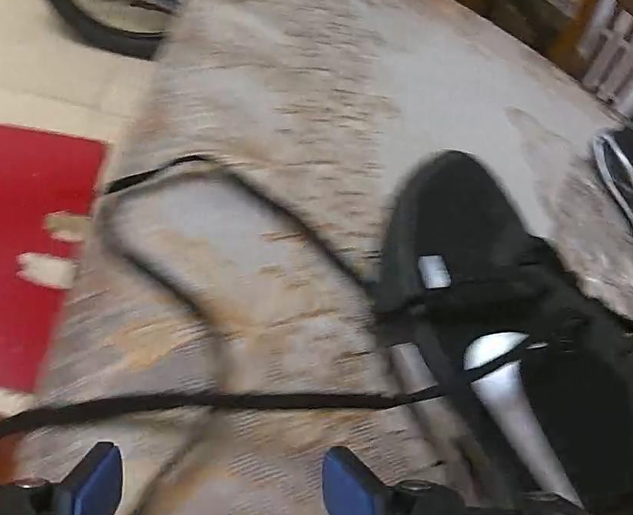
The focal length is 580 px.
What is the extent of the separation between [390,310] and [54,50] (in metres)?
1.507

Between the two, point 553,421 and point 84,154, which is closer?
point 553,421

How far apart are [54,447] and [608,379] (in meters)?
0.233

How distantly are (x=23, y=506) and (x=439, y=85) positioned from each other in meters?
0.527

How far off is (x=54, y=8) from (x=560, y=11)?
1.617 meters

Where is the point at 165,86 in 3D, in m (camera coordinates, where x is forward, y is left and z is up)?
(0.343, 0.091, 0.109)

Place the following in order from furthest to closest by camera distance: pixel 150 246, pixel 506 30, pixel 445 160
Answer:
1. pixel 506 30
2. pixel 445 160
3. pixel 150 246

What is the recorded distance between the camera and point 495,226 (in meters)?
0.307

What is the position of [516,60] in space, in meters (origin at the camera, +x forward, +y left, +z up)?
(0.723, -0.278, 0.269)

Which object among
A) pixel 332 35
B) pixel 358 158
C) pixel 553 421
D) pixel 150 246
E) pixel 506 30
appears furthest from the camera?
pixel 506 30

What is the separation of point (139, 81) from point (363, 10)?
3.577 ft

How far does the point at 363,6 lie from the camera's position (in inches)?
22.65

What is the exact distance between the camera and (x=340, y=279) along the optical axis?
312 mm

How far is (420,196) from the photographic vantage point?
307 millimetres

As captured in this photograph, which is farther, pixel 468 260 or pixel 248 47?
pixel 248 47

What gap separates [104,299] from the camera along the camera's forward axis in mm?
236

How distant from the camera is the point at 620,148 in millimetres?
581

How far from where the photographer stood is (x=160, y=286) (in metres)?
0.254

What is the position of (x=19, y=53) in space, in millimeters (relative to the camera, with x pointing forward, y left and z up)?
(1366, 785, 585)

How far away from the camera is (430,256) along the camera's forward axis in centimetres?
28.5

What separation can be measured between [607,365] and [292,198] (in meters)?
0.193

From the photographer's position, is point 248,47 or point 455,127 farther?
point 455,127

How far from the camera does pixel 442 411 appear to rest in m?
0.274
